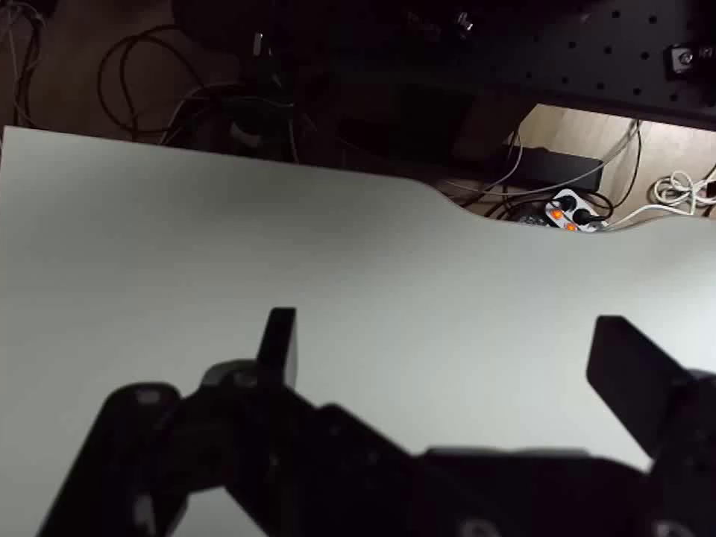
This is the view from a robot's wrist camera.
Measured in 3D, the distance from point (74, 60) to point (665, 264) is 1.467 m.
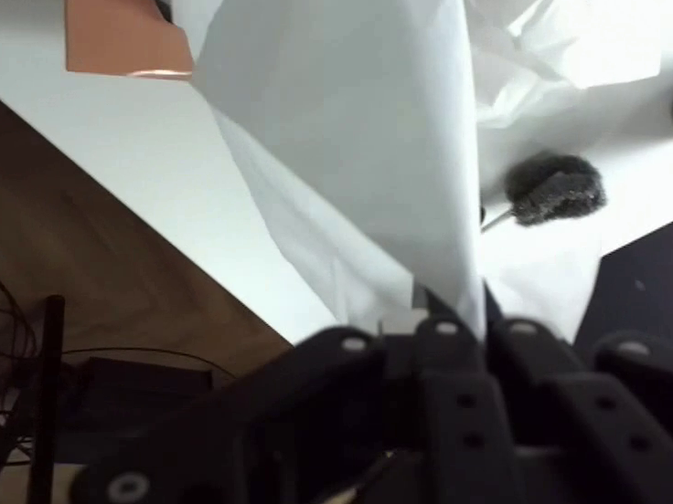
Measured in 3D, the distance from point (155, 194) to point (646, 81) is 0.484 m.
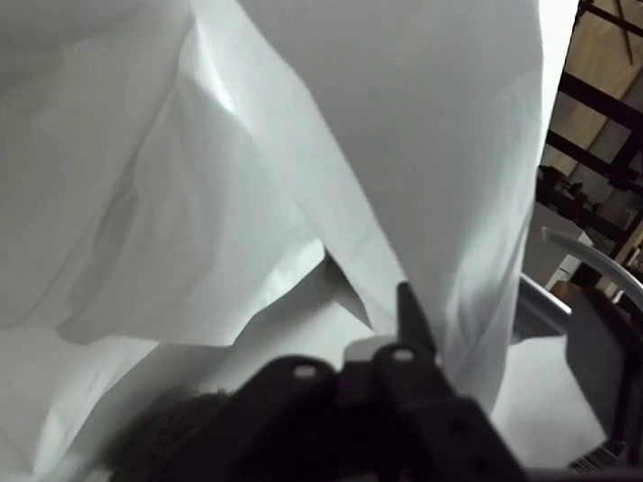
Measured in 3D, the distance from point (149, 36) to point (135, 116) is 0.028 m.
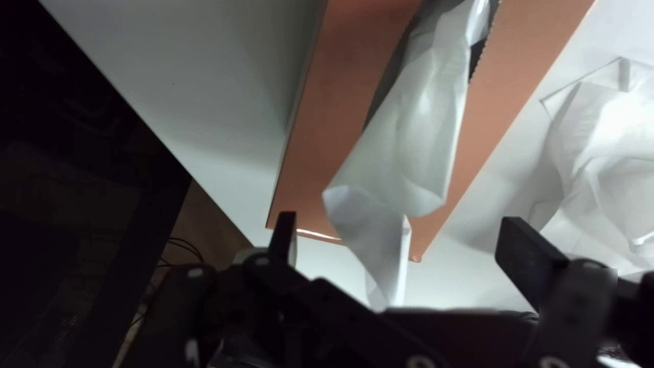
Measured in 3D, the distance from point (607, 255) to point (597, 276) is 0.333 m.
